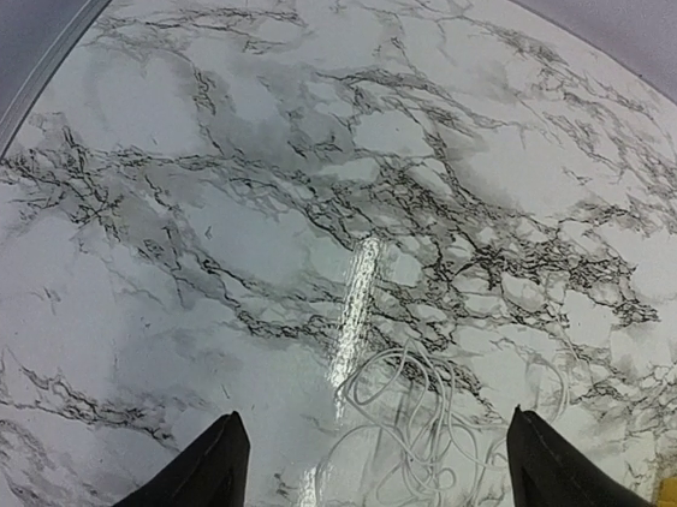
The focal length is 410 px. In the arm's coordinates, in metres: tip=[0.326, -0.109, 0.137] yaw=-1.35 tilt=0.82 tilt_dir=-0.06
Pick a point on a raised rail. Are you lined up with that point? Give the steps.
Raised rail: pixel (66, 45)
Going straight down, the gripper lands at: (313, 400)
Gap right in the image: about -0.220 m
Gap up in the image: about 0.243 m
Image right, in the arm's axes = (cos(yaw), sin(yaw)) = (cos(-1.35), sin(-1.35)) = (0.219, -0.976)
Image up, in the arm's axes = (-sin(yaw), cos(yaw)) = (0.976, 0.219)
Move = gap right * image right + gap up * image up = -0.220 * (0.219, -0.976) + 0.243 * (0.976, 0.219) = (0.189, 0.268) m
Target = tip + move = (0.326, -0.109) + (0.189, 0.268) = (0.515, 0.159) m
Distance to move = sqrt(0.189^2 + 0.268^2) = 0.328 m
Lined up (within 0.02 m)? 0.328 >= 0.02, so no
